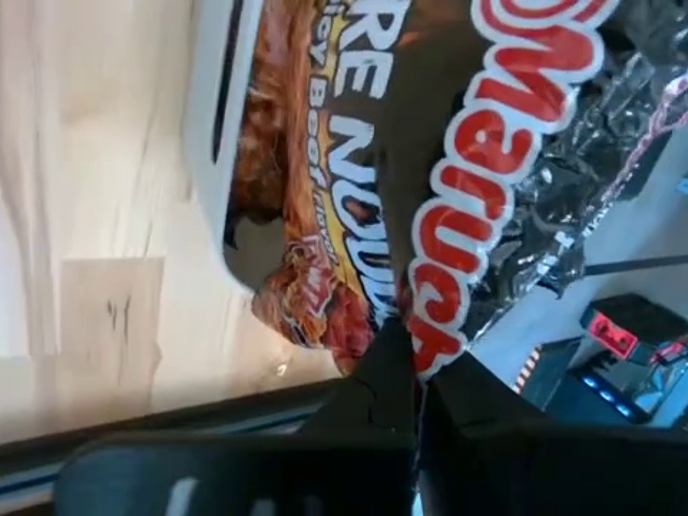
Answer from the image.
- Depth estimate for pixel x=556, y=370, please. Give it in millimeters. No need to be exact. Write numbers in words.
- two thousand six hundred seventy-one millimetres
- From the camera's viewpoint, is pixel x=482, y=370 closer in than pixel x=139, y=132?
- yes
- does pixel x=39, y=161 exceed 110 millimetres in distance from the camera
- yes
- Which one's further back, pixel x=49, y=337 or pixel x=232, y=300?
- pixel x=232, y=300
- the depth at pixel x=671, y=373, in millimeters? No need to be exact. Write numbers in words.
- two thousand six hundred seventy-two millimetres
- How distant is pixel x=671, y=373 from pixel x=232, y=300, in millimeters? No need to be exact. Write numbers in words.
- three thousand two hundred twelve millimetres
